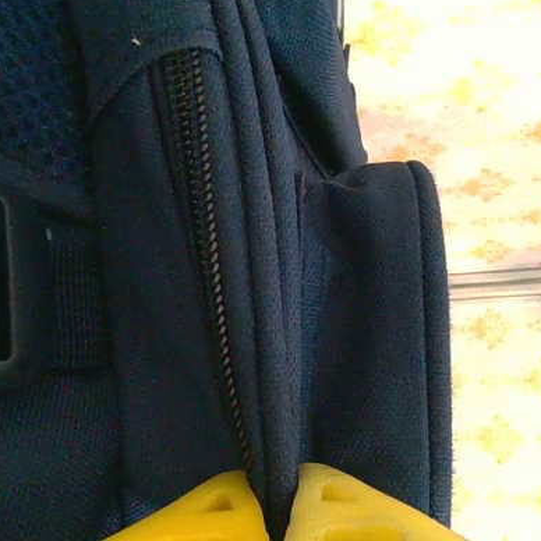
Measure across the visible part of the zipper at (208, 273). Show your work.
Real size ≈ 5.8 cm
Opposite edges: (180, 50), (224, 400)
Size in pixels = √((224 - 180)² + (400 - 50)²) = 353 px
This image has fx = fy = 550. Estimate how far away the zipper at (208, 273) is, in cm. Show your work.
Distance from the camera = focal length · real size / size in pixels = 550 · 5.8 / 353 = 9.0 cm
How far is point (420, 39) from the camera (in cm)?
40.0
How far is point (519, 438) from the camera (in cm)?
66.8
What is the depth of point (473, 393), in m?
0.71
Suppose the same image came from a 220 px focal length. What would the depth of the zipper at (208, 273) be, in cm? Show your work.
Distance from the camera = focal length · real size / size in pixels = 220 · 5.8 / 353 = 3.6 cm
